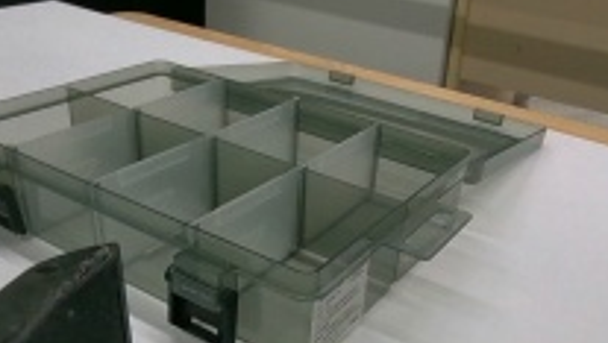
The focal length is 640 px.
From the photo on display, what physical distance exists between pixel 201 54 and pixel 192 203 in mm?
288

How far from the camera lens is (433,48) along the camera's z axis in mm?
1496

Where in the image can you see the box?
(227, 192)

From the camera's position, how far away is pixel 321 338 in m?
0.21

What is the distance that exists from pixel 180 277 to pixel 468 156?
136 millimetres

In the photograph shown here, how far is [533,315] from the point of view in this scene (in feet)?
0.78

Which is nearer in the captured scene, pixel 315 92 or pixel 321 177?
pixel 321 177

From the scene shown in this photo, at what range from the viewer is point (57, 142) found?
28.0 cm

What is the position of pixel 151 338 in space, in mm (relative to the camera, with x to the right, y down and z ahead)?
(-52, 58, 222)

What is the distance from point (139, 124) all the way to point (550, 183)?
0.22 meters

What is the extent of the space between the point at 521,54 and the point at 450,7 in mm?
190

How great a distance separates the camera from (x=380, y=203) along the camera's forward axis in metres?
0.24

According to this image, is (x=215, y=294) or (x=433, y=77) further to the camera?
(x=433, y=77)

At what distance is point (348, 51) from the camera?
64.03 inches

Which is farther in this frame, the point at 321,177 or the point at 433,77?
the point at 433,77

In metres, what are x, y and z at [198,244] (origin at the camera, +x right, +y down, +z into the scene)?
(-0.034, 0.024, 0.209)

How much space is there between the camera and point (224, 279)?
204 millimetres

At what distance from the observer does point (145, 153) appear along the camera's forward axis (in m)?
0.31
